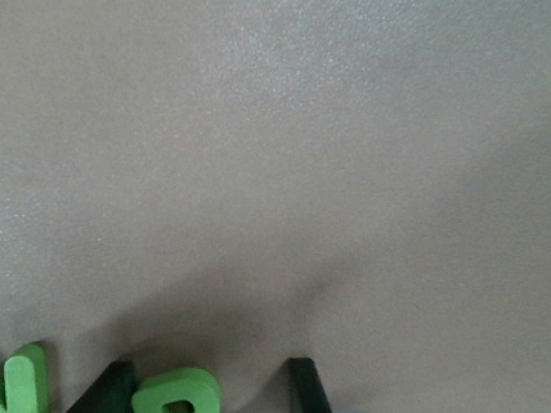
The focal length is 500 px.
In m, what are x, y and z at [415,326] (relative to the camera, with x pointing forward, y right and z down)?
(0.158, 0.043, 0.037)

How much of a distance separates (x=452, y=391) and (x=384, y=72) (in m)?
0.102

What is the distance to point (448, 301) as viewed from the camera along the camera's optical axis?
15.8 cm

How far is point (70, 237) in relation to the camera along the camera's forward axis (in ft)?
0.476

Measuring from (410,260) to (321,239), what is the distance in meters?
0.028

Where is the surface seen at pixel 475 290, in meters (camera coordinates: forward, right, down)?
(0.158, 0.062, 0.026)

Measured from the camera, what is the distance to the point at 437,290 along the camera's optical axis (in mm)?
157

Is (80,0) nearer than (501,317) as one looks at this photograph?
Yes

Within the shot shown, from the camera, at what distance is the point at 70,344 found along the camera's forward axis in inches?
5.85

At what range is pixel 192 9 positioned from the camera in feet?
0.463

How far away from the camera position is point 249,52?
0.144m

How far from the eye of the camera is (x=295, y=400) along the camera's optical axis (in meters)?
0.140

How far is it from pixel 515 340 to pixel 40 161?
0.156m

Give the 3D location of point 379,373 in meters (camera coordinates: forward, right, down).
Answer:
(0.158, 0.032, 0.052)

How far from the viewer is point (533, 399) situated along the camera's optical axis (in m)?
0.164

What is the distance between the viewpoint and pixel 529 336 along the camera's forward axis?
16.1 cm

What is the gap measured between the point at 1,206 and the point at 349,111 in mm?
107

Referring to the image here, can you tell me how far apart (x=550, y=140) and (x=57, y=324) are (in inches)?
6.28

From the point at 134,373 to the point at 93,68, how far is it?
93 mm
